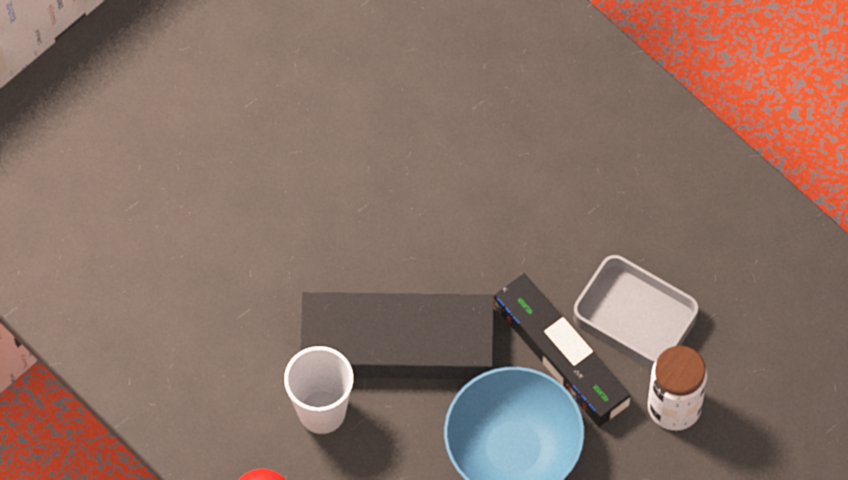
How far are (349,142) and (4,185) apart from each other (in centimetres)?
41.7

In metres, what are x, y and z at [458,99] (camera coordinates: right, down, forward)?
(0.042, -0.170, 4.434)

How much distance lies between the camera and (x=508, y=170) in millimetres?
4396

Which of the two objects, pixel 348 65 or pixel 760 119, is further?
pixel 760 119

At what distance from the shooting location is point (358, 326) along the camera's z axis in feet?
14.015

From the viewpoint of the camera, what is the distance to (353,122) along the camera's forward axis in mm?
4423

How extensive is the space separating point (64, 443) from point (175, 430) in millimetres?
886

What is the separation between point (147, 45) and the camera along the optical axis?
14.652 ft

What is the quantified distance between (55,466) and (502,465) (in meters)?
1.061

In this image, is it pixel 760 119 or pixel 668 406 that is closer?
pixel 668 406

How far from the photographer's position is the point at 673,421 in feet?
13.881

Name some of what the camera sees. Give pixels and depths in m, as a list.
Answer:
- box [402,333]: 4.268 m

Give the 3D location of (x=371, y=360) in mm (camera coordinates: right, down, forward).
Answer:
(-61, 140, 4255)

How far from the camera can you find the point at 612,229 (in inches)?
171.83

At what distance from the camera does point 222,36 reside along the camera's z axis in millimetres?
4470

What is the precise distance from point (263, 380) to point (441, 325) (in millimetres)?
219

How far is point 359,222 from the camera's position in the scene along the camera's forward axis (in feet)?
14.340
